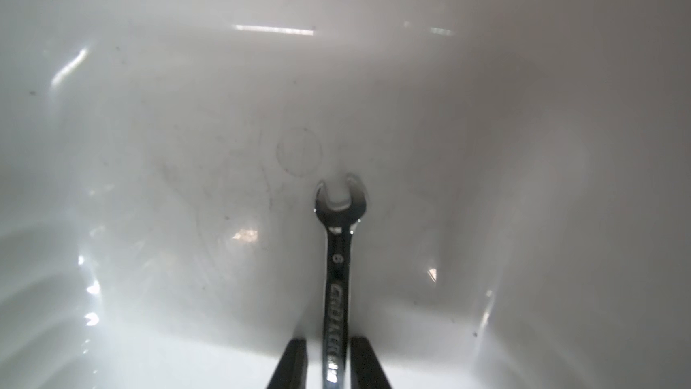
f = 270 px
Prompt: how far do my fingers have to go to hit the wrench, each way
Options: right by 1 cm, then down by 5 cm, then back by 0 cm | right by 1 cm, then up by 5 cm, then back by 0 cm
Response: right by 1 cm, then up by 5 cm, then back by 0 cm

